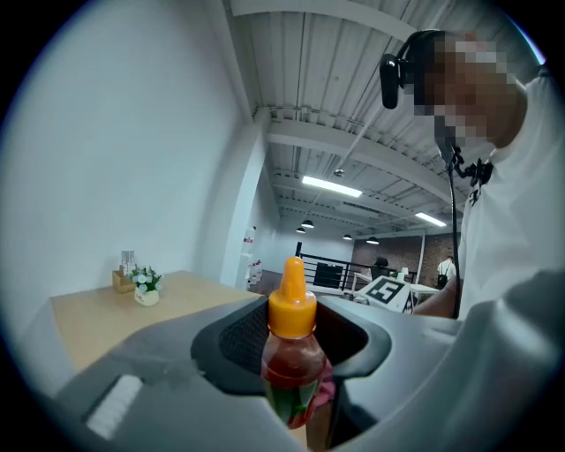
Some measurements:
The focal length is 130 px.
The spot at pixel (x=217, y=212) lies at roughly 132.4 cm from the camera.
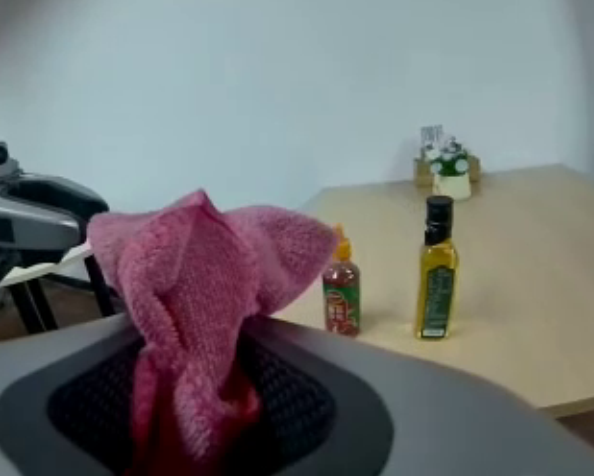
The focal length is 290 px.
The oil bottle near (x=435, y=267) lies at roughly 39.9 cm from the camera.
